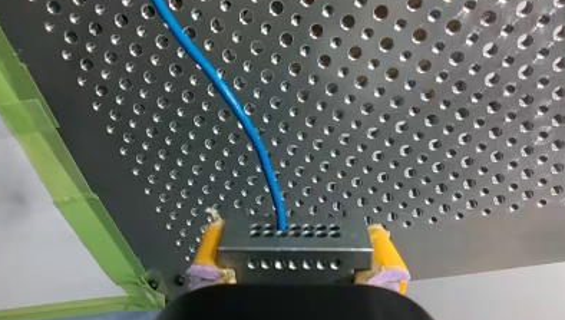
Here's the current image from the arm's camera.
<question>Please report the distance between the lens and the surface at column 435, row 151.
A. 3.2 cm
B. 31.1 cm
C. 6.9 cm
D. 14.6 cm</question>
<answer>B.</answer>
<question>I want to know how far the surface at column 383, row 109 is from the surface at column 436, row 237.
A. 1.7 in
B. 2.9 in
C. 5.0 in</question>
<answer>C.</answer>
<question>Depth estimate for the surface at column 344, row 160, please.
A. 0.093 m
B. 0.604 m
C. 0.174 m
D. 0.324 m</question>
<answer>D.</answer>
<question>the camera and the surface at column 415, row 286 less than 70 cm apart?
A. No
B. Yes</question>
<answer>B.</answer>
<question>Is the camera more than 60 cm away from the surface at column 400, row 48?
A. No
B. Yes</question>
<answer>A.</answer>
